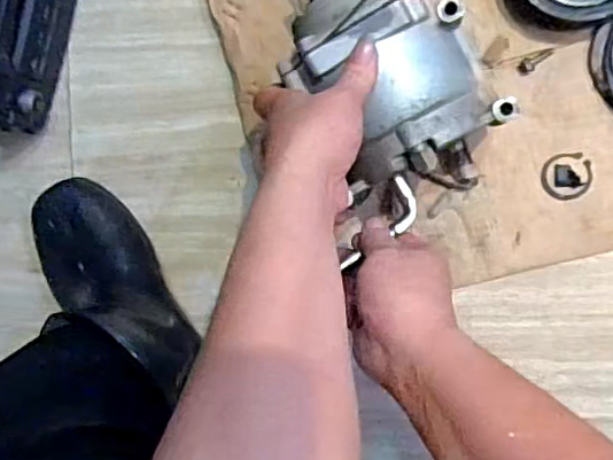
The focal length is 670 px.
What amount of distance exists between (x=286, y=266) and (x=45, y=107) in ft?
1.19

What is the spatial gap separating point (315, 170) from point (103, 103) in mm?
319

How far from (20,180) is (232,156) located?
21.9 cm

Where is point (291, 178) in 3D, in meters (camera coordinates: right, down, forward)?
(-0.009, -0.029, 0.371)

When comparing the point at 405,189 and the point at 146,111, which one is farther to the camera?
the point at 146,111

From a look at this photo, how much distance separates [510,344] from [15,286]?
477 millimetres

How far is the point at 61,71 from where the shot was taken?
23.79 inches

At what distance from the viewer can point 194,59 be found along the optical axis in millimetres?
602

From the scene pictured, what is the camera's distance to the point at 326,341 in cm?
33.1

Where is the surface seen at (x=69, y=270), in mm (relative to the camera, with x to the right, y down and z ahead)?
(-211, 36, 582)

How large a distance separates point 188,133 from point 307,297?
1.036 feet

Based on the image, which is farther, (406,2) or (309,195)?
(406,2)

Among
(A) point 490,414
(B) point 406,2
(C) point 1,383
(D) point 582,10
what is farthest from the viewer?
(D) point 582,10

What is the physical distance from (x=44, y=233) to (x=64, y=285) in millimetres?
52

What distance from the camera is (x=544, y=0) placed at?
53.1cm

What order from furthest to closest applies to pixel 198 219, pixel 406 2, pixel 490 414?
pixel 198 219 → pixel 406 2 → pixel 490 414

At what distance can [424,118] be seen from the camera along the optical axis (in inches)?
17.97

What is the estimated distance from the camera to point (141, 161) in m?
0.61

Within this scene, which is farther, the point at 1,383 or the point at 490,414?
the point at 1,383

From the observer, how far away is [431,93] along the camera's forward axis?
45.8cm

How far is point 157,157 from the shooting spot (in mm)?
612

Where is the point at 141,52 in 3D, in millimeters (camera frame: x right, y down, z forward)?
(-154, -166, 609)

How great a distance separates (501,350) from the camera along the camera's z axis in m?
0.58
